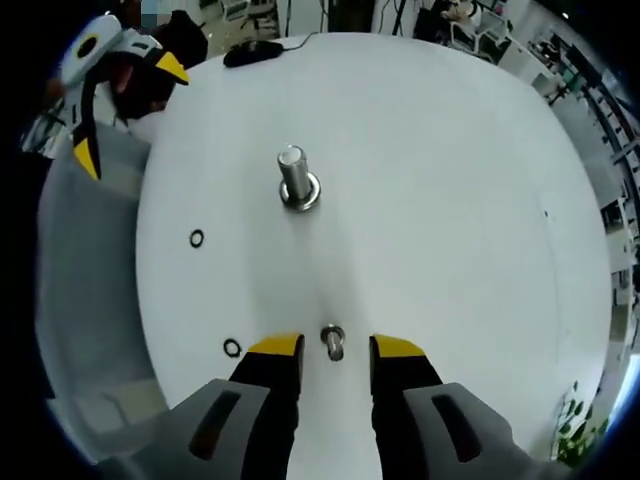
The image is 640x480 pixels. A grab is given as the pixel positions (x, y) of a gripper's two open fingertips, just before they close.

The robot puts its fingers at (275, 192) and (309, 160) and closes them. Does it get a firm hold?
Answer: Yes

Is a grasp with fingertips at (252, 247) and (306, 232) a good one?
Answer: No

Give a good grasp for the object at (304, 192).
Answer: [[271, 185], [321, 172]]

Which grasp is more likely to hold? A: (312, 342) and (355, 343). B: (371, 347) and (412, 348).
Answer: A

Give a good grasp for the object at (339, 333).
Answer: [[334, 362], [340, 324]]

